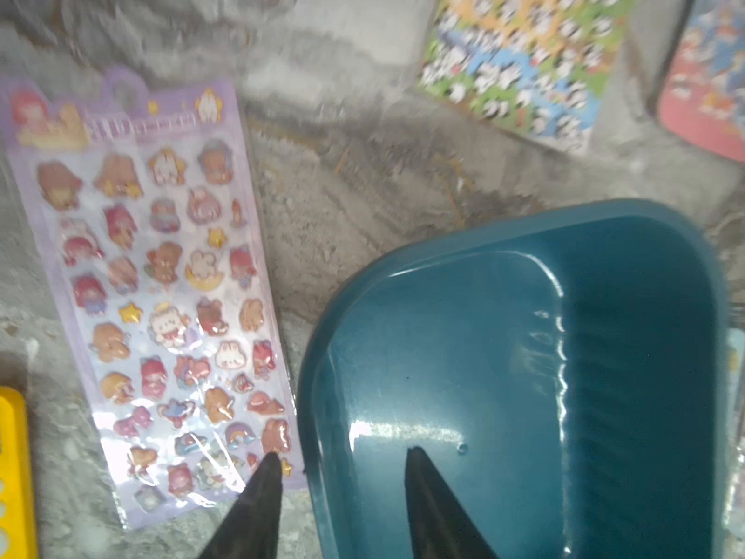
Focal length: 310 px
Getting the fingertips onto the sticker sheet @ (132,179) requires moving nine centimetres to the left, six centimetres up and eight centimetres forward.
